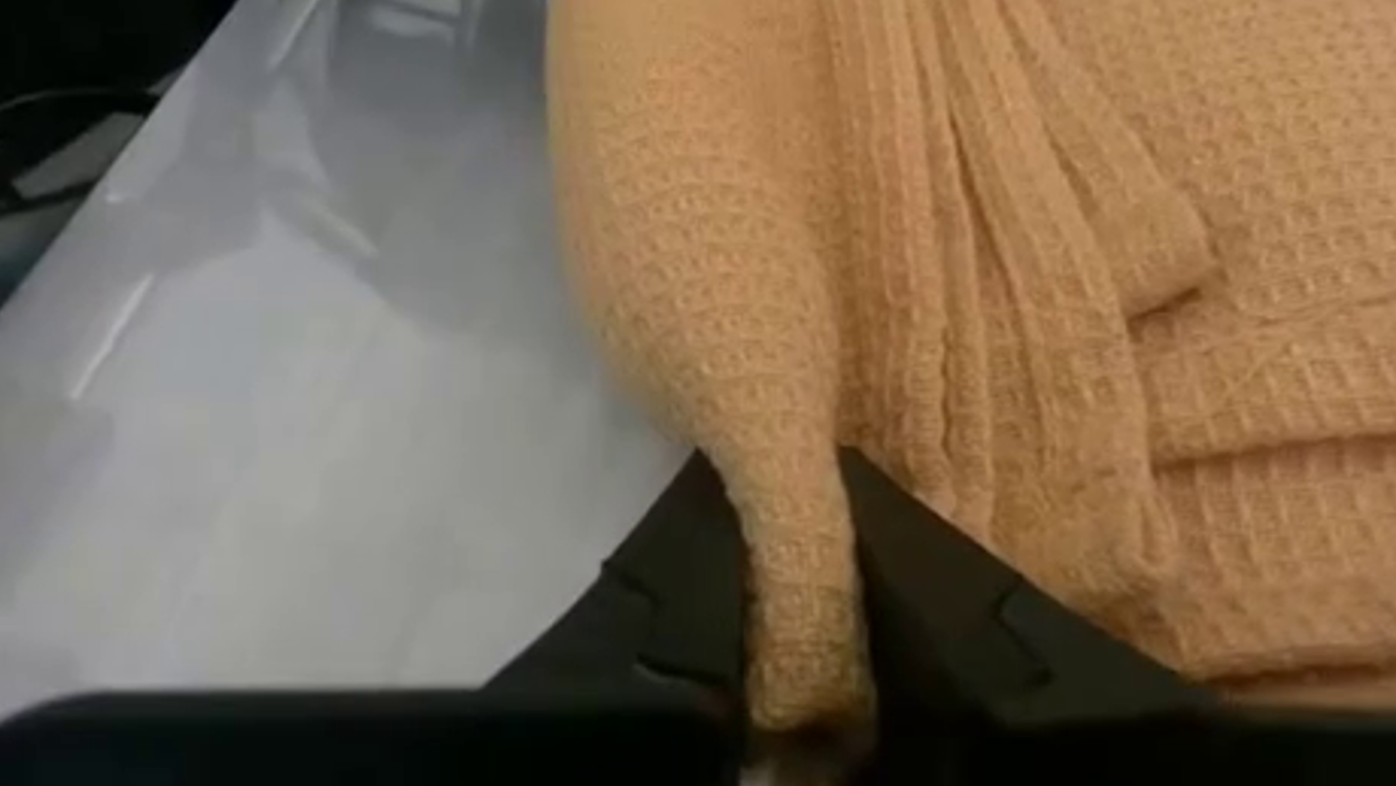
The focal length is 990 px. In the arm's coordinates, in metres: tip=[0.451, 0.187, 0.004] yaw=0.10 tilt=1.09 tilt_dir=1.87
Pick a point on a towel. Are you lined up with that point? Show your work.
Towel: at (793, 529)
Going straight down, the gripper lands at: (793, 484)
Offset right in the picture: about 0.005 m
Offset up in the picture: about -0.017 m
Picture right, in the arm's axes = (cos(yaw), sin(yaw)) = (cos(0.10), sin(0.10)) = (0.995, 0.100)
Picture up, in the arm's axes = (-sin(yaw), cos(yaw)) = (-0.100, 0.995)
Move = offset right * picture right + offset up * picture up = 0.005 * (0.995, 0.100) + (-0.017) * (-0.100, 0.995) = (0.007, -0.016) m
Target = tip + move = (0.451, 0.187) + (0.007, -0.016) = (0.458, 0.171) m
Distance to move = sqrt(0.007^2 + (-0.016)^2) = 0.017 m
Lined up (within 0.02 m)? 0.017 < 0.02, so yes
